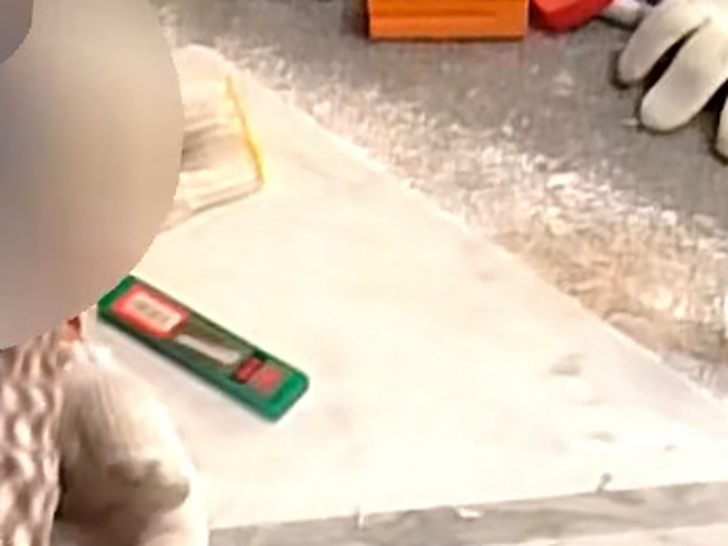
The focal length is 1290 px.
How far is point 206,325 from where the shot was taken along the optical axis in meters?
0.599

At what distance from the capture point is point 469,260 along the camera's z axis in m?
0.627

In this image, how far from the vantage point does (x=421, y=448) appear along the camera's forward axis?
54.9 cm

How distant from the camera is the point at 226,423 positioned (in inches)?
22.22

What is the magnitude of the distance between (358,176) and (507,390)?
16.3 cm

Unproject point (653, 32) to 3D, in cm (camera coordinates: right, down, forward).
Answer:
(16.1, -13.4, 72.0)

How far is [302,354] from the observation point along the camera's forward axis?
0.593 metres

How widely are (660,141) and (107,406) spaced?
0.357 metres

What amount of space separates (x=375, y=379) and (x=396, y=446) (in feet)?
0.139

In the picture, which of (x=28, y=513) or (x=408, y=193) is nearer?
(x=28, y=513)

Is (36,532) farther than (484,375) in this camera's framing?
No

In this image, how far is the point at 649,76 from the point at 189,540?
0.392 m

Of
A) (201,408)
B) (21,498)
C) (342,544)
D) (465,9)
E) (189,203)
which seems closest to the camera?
(21,498)

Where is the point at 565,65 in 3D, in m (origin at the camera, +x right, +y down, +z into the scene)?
(0.115, -0.118, 0.741)

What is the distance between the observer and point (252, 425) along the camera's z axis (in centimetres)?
56.4

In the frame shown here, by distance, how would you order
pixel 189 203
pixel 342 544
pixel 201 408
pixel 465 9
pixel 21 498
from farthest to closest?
1. pixel 465 9
2. pixel 189 203
3. pixel 201 408
4. pixel 342 544
5. pixel 21 498

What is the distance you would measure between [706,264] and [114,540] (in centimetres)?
31.8

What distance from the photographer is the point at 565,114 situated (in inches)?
28.11

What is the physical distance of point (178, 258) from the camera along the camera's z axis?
0.629m

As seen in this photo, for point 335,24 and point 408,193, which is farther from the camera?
point 335,24

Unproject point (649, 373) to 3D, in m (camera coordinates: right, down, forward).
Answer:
(0.129, 0.045, 0.577)

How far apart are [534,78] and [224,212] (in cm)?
20.1

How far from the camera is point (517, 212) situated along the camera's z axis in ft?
2.174
